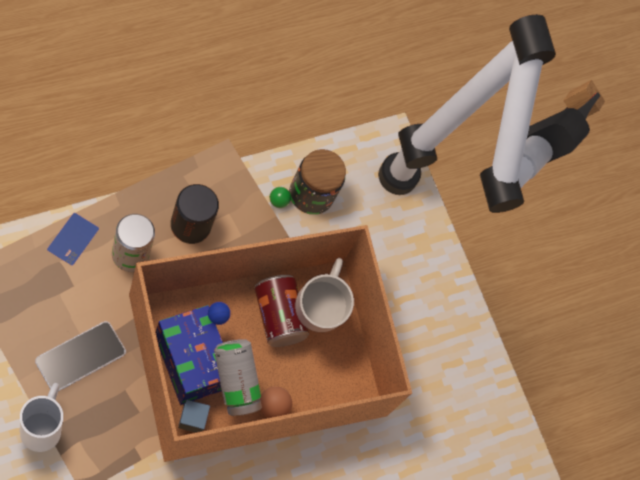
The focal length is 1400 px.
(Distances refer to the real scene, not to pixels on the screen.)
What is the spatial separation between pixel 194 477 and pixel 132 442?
12.0 cm

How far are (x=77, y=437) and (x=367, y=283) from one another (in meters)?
0.56

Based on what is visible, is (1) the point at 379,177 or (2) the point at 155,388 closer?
(2) the point at 155,388

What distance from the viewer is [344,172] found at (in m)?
2.46

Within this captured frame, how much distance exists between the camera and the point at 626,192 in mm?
3800

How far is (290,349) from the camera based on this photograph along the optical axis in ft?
8.05

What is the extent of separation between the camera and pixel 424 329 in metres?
2.52

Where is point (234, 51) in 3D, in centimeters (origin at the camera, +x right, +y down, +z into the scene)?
(-22.7, -50.1, 370.7)

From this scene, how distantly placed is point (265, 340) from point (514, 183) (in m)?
0.54

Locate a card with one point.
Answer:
[73,239]

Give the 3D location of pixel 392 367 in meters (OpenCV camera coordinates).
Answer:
(0.122, 0.215, 2.356)

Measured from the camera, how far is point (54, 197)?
136.45 inches

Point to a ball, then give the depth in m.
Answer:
[275,402], 2.358 m

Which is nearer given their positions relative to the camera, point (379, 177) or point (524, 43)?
point (524, 43)

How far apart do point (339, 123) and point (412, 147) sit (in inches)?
49.38

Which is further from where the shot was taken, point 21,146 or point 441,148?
point 441,148

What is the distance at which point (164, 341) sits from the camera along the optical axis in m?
2.34

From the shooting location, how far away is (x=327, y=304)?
2.41 metres

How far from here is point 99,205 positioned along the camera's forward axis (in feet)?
8.13
